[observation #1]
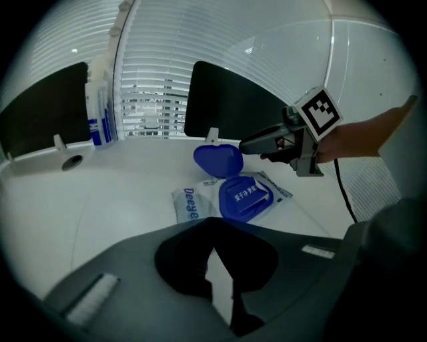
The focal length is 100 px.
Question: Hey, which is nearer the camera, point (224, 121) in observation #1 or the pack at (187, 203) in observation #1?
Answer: The pack at (187, 203) in observation #1

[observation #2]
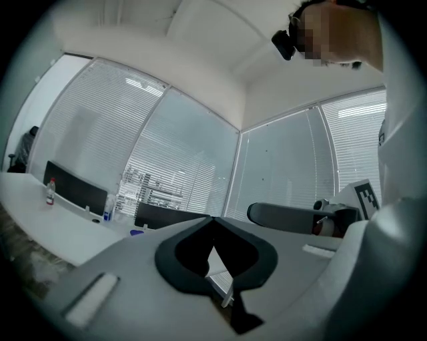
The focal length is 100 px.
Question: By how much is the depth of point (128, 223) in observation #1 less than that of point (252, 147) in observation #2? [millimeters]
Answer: 1187 mm

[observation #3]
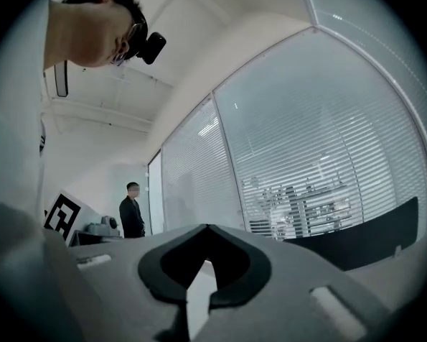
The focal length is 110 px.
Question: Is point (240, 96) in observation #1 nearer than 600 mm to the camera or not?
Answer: Yes

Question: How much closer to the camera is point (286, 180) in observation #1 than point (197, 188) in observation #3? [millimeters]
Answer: 716 mm

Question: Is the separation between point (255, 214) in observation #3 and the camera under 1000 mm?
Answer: Yes

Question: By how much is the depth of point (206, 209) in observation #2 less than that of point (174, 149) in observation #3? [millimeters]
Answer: 209 mm

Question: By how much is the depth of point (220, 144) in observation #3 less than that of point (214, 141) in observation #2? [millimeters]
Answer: 427 mm

